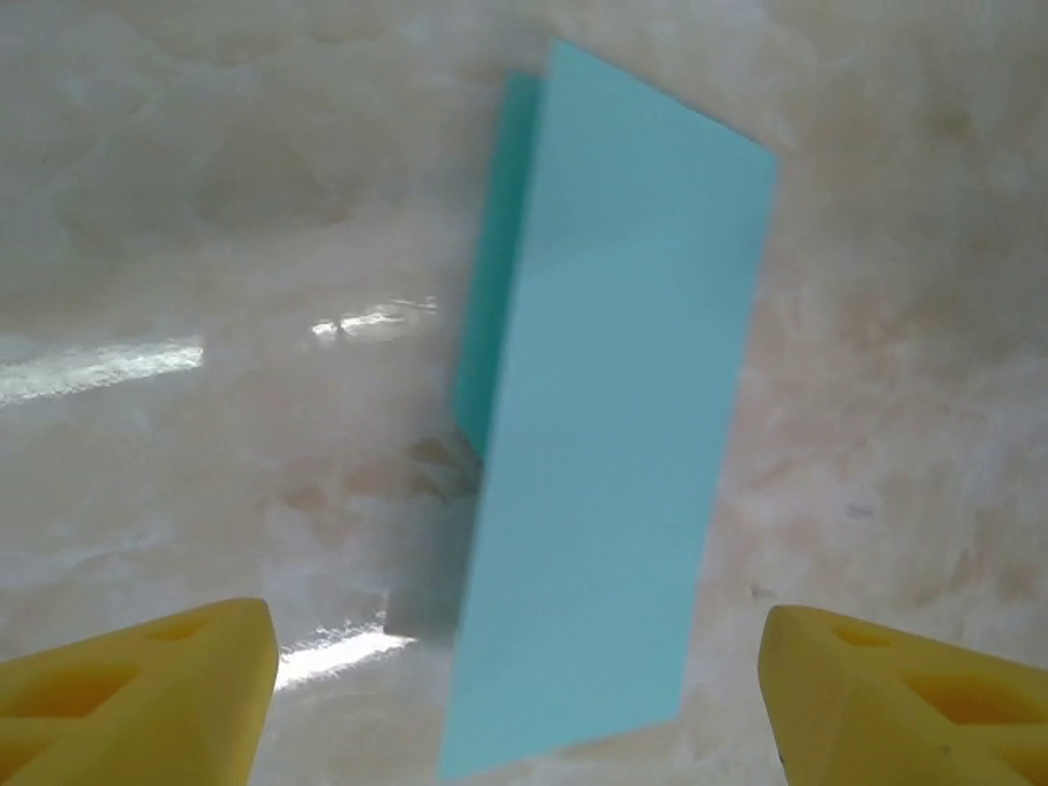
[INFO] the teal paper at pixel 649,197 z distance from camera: 18.5 cm
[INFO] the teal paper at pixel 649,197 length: 19.8 cm
